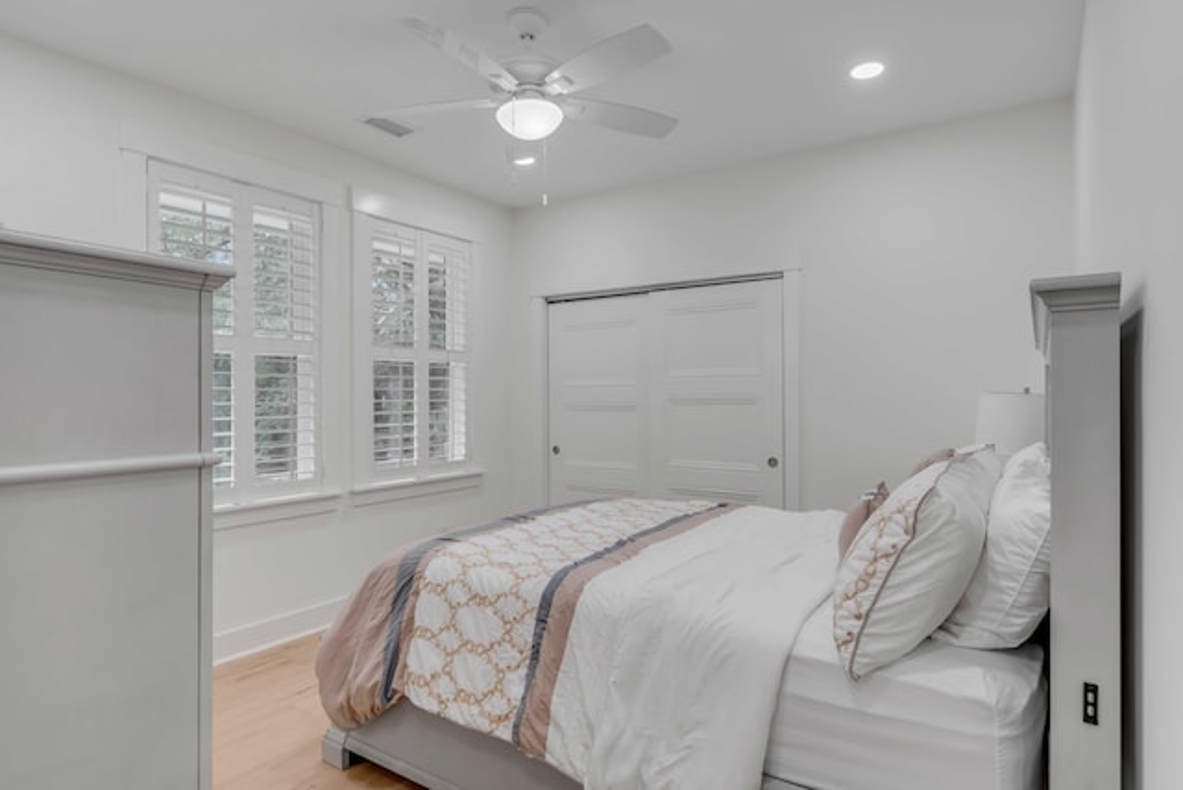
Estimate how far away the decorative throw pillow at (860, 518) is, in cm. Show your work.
Edge pixels: (885, 482), (837, 548)
Actual size: about 22.6 cm
Size in the image = sqrt((885 - 837)^2 + (548 - 482)^2) = 82 px
Focal length: about 680 px
Depth = focal length * actual size / size in the image = 680 * 22.6 / 82 = 187.4 cm
